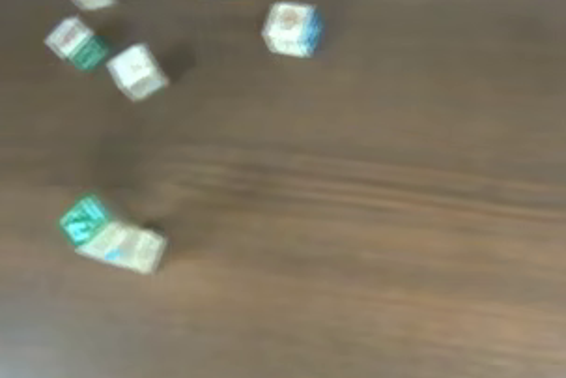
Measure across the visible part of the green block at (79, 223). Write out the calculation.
Real size ≈ 3.2 cm
Endpoints: (66, 233), (102, 206)
Apparent size = sqrt((102 - 66)^2 + (233 - 206)^2) = 45 px
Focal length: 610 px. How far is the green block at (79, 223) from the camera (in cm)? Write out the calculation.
Depth = focal length * real size / apparent size = 610 * 3.2 / 45 = 43.4 cm
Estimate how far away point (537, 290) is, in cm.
42.3
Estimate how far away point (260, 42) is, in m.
0.532
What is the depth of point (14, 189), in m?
0.545
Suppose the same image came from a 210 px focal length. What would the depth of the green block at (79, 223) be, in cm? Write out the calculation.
Depth = focal length * real size / apparent size = 210 * 3.2 / 45 = 14.9 cm
